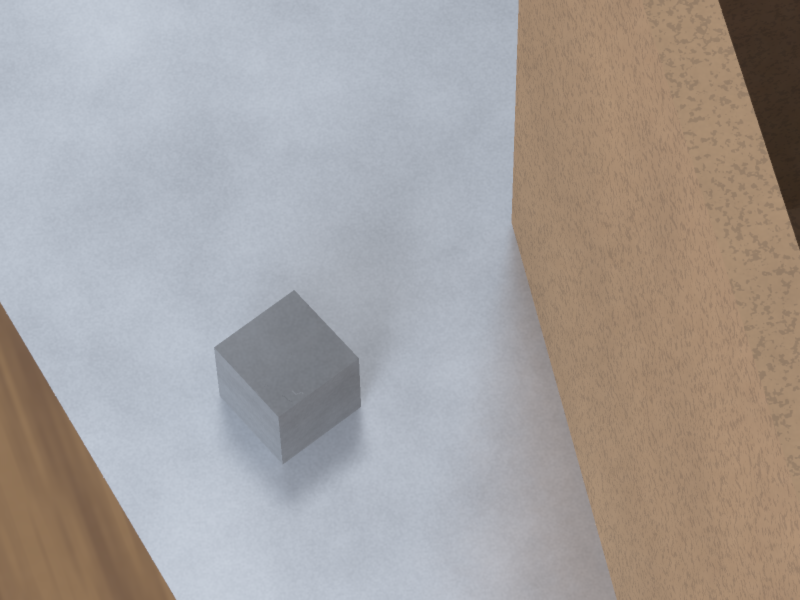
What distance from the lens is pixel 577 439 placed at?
0.836 m

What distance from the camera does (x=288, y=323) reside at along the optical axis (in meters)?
0.834

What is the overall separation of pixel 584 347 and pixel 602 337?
2.9cm

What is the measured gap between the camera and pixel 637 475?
75.6 centimetres

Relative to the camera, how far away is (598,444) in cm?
80.4

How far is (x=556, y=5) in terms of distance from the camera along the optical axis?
74.0 cm

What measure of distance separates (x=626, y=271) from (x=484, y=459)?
0.441 feet

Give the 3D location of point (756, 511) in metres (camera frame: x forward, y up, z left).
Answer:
(0.630, -0.038, -0.064)

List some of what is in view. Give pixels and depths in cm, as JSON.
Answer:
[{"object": "cube", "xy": [288, 376], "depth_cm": 82.6}]

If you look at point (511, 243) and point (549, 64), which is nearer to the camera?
point (549, 64)

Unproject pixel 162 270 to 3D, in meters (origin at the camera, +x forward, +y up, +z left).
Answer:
(0.870, 0.007, 0.059)

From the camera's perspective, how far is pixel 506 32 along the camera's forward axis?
35.60 inches

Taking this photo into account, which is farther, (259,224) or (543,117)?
(259,224)

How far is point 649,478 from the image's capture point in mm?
741

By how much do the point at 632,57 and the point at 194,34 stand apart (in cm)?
26.2

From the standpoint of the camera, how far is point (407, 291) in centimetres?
86.6

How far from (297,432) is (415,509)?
3.4cm
